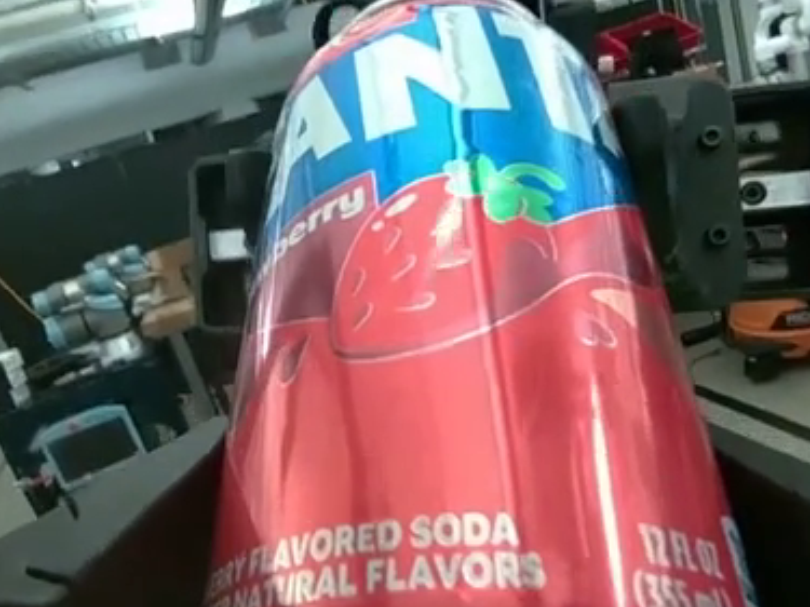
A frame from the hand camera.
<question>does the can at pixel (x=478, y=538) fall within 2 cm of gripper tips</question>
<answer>No.</answer>
